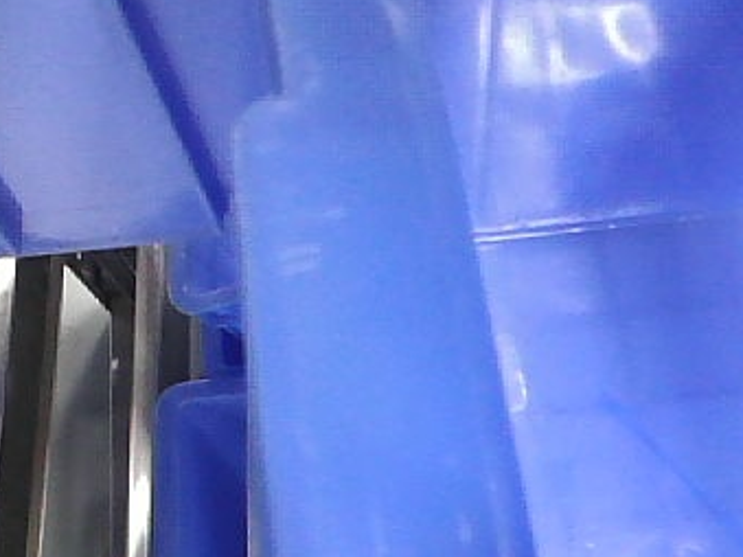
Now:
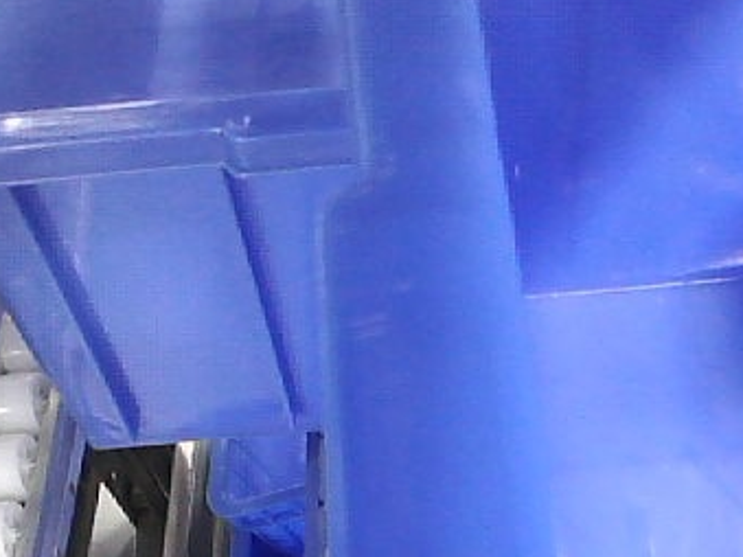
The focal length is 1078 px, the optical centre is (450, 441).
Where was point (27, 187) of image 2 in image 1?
out of view
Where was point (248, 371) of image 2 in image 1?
[152, 165]
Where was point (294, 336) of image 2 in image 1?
[204, 118]
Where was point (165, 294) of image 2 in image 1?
[17, 62]
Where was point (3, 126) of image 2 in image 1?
out of view
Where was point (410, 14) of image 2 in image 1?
out of view
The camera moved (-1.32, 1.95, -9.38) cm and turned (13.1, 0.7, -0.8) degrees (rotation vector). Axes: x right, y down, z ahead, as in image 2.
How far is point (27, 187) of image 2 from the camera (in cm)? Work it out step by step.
Same point in image 1: out of view, so can't triangulate
Estimated depth ≈ 35.1 cm
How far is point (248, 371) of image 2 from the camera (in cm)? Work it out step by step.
Same point in image 1: (152, 165)
Lens distortion: small
Without the rotation = (152, 165) rotated by (-13.1, -0.7, 0.8) degrees = (149, 413)
Shift in x = 149 - 248 = -99 px
Pixels from centre = 149 - 450 = -301 px
Depth = (focal length * move right - pixels from centre * move ahead) / shift = (1078 * (-1.32) - (-301) * (-9.38)) / (-99) = (-1422.96 - 2823.38) / (-99) = -4246.34 / (-99) = 42.9 cm
